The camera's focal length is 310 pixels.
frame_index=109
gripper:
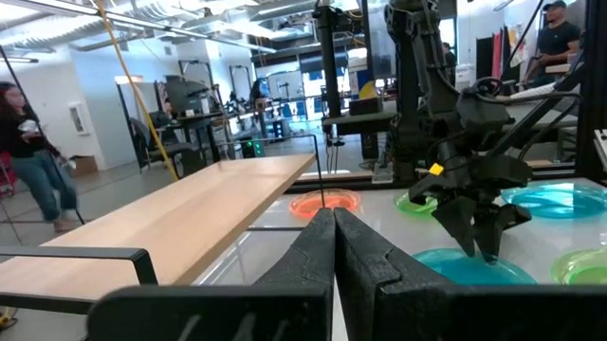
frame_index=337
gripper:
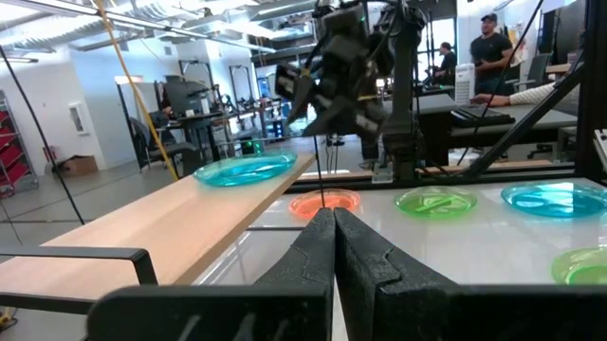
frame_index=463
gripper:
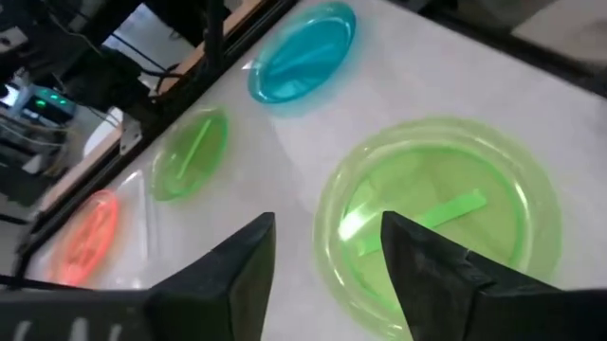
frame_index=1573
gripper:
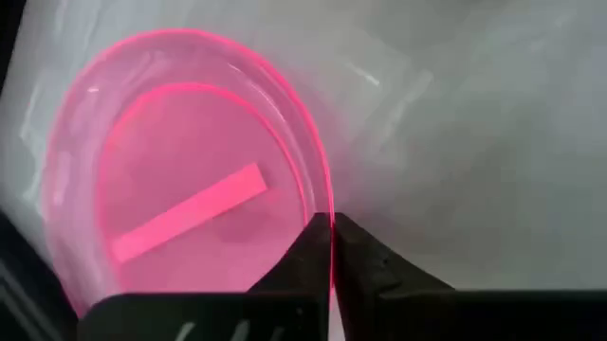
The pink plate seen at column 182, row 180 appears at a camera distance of 13.8 centimeters.
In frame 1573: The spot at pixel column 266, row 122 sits 12.1 centimeters from the camera.
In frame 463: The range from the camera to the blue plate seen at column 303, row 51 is 38.1 centimeters.
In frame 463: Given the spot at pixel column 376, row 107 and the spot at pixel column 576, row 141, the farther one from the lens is the spot at pixel column 376, row 107.
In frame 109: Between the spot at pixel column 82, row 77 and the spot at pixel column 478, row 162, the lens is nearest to the spot at pixel column 478, row 162.
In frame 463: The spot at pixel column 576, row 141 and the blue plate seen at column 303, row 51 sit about 28.9 centimeters from each other.
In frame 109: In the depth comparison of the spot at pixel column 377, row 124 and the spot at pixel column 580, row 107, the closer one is the spot at pixel column 580, row 107.
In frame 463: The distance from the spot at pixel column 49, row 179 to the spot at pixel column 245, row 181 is 375.5 centimeters.
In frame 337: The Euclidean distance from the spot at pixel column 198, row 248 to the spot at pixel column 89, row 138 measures 630.6 centimeters.
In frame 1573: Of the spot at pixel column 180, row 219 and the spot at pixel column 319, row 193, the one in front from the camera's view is the spot at pixel column 319, row 193.
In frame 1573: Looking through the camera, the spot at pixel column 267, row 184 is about 12.1 centimeters away.
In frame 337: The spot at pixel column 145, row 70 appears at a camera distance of 486.4 centimeters.
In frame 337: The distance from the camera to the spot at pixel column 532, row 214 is 51.5 centimeters.
